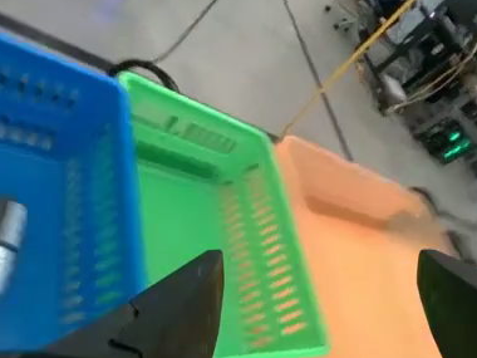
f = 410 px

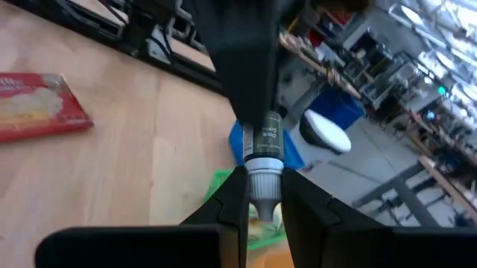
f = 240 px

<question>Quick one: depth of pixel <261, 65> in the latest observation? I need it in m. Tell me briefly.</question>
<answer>Roughly 0.10 m from the viewpoint.</answer>
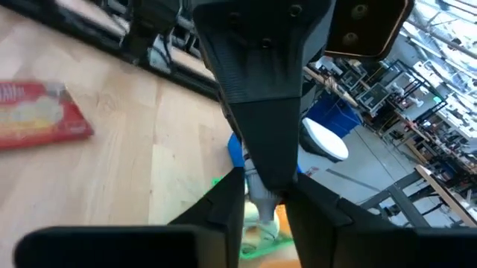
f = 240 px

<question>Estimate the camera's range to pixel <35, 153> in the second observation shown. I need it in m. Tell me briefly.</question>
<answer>The depth is 0.27 m.</answer>
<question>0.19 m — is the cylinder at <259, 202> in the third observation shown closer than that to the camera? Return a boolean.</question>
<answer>true</answer>
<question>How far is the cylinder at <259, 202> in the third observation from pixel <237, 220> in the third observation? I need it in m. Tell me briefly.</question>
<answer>My estimate is 0.03 m.</answer>
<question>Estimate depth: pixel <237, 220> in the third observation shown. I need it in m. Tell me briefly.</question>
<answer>0.08 m, roughly.</answer>
